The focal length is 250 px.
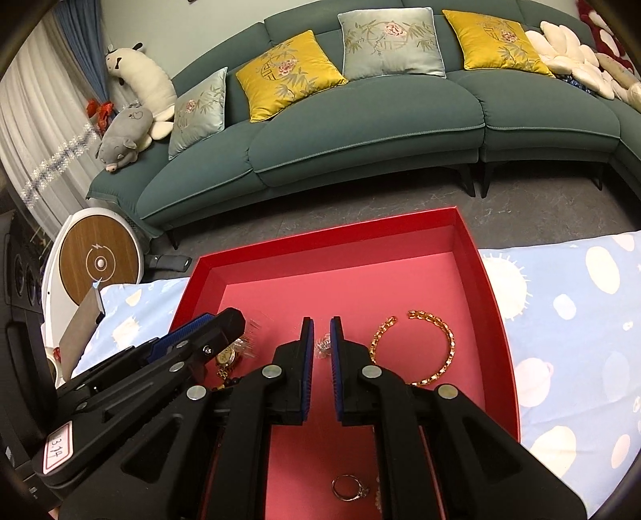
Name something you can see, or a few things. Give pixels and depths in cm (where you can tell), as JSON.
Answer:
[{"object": "red tray", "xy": [496, 320], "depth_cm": 10.4}, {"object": "ring", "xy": [347, 489]}, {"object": "light blue spotted cloth", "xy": [581, 340]}, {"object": "gold watch", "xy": [225, 356]}, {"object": "gold bracelet", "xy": [437, 348]}]

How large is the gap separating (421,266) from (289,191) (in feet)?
2.194

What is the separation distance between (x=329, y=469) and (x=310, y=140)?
2.265 ft

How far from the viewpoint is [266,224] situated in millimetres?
1041

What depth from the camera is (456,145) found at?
1.802ft

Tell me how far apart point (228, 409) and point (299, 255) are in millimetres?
161

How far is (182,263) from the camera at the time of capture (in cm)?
104.1

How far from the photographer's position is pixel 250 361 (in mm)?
191

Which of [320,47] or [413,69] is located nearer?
[413,69]

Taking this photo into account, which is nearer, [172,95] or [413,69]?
[413,69]

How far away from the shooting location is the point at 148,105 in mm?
1080

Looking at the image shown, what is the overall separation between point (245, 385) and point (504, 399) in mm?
123

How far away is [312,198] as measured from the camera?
3.420 ft

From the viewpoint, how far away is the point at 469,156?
1.968 ft

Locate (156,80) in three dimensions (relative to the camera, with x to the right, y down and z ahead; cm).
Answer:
(-108.9, -119.1, 102.5)

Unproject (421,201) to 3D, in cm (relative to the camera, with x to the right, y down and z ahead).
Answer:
(35.8, -20.6, 81.2)

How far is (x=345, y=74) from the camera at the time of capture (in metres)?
0.802

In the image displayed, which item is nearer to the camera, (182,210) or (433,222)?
(433,222)
